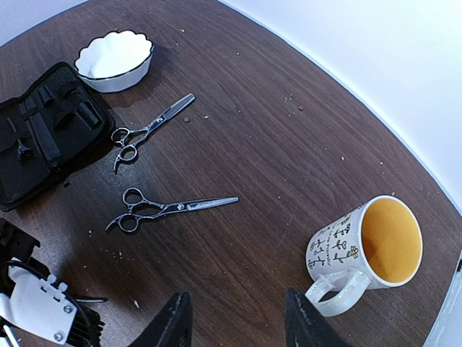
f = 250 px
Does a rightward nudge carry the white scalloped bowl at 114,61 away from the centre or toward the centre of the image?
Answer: toward the centre
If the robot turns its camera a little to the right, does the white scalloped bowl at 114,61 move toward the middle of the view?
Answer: no
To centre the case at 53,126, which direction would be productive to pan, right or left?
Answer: left
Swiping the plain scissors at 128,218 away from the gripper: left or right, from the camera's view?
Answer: left
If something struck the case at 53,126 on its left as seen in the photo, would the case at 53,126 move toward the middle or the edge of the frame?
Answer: the middle
